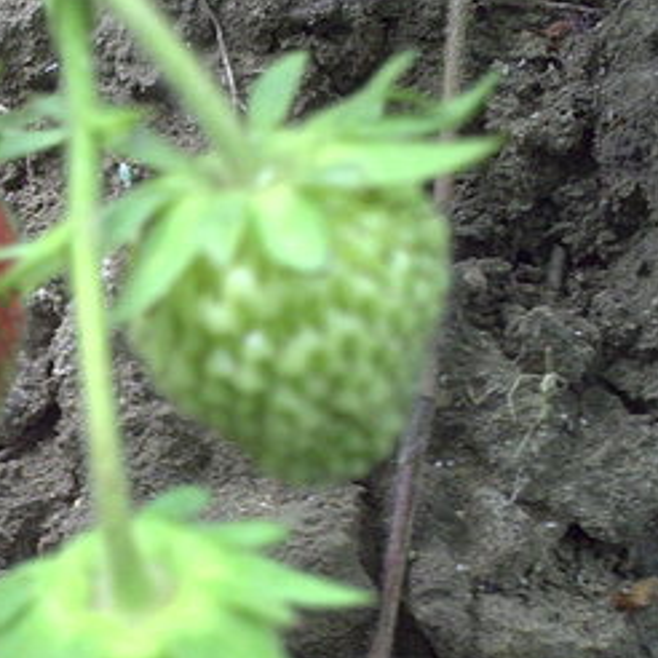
How far does the camera sit from the green strawberry with green sepal at (298, 274)? Round it. Answer in a sentence. -> The green strawberry with green sepal at (298, 274) is at a depth of 7 inches.
How far is the strawberry stem at (92, 290) from where the picture was taken? Round it. Answer in a sentence. -> The strawberry stem at (92, 290) has a depth from the camera of 7 inches.
Checking: how far is the spot at pixel (466, 207) from my camera right now? Round it. Tell me briefly. -> The depth of the spot at pixel (466, 207) is 12 inches.
Which of the spot at pixel (611, 108) and the spot at pixel (308, 226) is the camera farther from? Answer in a sentence. -> Between the spot at pixel (611, 108) and the spot at pixel (308, 226), the greater distance from the camera belongs to the spot at pixel (611, 108).
camera to the hairy stem at (418, 410) distance pls
Round it. Answer in a sentence. -> From the viewpoint of this photo, the hairy stem at (418, 410) is 11 inches away.
What's the distance from my viewpoint to the spot at pixel (627, 124)? Round it. Answer in a sentence. -> Along the camera's viewing axis, the spot at pixel (627, 124) is 11 inches out.
